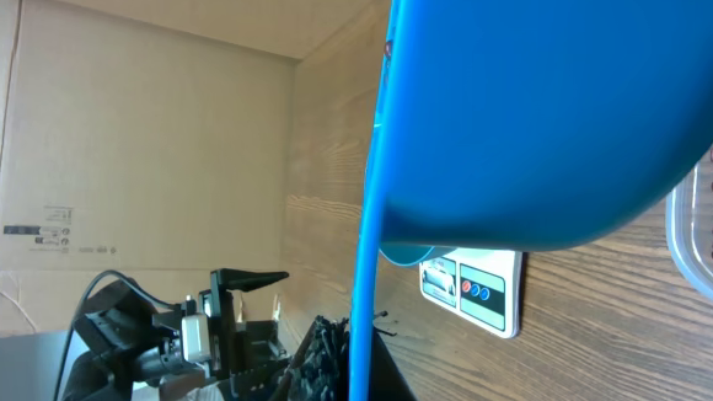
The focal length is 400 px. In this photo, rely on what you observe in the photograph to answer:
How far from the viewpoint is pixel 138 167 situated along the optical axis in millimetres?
1001

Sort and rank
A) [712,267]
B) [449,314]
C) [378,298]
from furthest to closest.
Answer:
[378,298] → [449,314] → [712,267]

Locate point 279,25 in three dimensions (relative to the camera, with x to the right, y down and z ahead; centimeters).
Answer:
(-17.1, -39.1, 88.0)

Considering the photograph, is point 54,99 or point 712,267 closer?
point 712,267

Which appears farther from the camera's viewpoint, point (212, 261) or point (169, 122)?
point (212, 261)

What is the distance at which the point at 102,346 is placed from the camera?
0.435 m

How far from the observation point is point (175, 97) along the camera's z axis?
1024 millimetres

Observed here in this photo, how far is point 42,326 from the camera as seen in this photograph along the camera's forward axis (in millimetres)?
937

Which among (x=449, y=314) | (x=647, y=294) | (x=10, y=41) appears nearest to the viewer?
(x=647, y=294)

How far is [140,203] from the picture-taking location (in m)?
1.012

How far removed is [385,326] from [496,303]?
26.3cm

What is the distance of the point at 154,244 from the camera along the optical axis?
3.400 ft

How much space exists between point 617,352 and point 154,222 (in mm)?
1028

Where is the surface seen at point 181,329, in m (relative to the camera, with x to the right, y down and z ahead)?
(-0.172, 0.126, 0.389)

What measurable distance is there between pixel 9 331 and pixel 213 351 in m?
0.814

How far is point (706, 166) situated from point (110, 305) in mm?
510

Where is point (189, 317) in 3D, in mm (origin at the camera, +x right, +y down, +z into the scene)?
(-163, 115, 388)

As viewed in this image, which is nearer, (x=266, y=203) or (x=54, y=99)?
(x=54, y=99)

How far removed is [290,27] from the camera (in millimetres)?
888

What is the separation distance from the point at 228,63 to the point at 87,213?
52.1 centimetres

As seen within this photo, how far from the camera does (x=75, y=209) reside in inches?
37.26

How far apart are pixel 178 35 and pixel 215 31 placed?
148 mm

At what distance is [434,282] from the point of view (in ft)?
1.612
